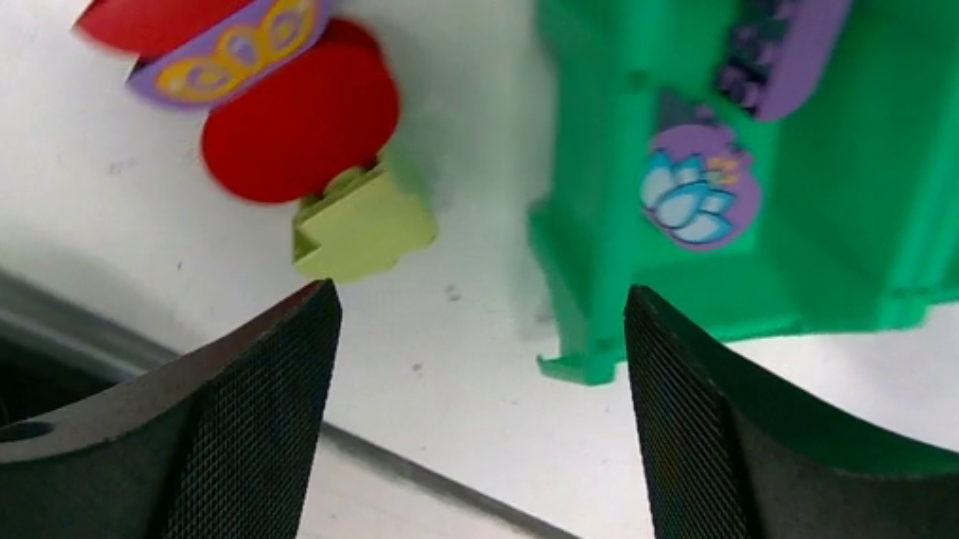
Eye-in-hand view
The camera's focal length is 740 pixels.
Question: If the gripper moves right, does it get farther from the yellow-green brick at pixel [364, 224]?
Answer: Yes.

Question: Please say which way the purple strip must be moved horizontally for it to be centred in this photo.
Answer: Right.

Question: If the robot picked up the tray at pixel [568, 258], would it need to carry it left or right to reach the yellow-green brick at pixel [364, 224]?
Answer: Left.

Question: Tell me if the yellow-green brick at pixel [364, 224] is up or down from the purple strip in this photo.
Answer: Down.

Question: Say whether the purple strip appears up or down from the tray at pixel [568, 258] in the image.
Answer: Up.

Question: Does 0.05 m of forward motion undershoot the tray at pixel [568, 258], in terms of where the gripper's fingertips end up?
Answer: Yes.

